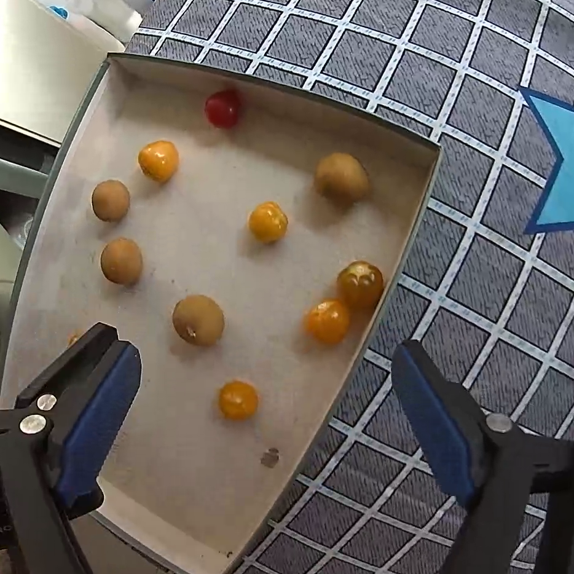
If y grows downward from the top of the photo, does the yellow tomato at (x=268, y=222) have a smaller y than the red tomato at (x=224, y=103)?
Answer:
no
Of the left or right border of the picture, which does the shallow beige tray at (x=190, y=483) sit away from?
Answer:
right
